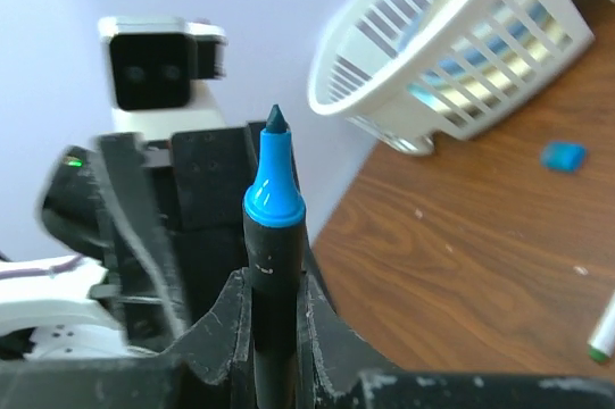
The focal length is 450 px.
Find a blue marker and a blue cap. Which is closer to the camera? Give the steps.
Blue marker: at (274, 220), depth ≈ 11.1 cm
Blue cap: at (562, 156), depth ≈ 41.2 cm
Comparison: 11.1 < 41.2
Closer: blue marker
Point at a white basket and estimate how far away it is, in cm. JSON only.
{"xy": [410, 63], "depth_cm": 45.6}
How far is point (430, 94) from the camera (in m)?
0.509
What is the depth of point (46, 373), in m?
0.034
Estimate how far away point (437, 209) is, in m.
0.552
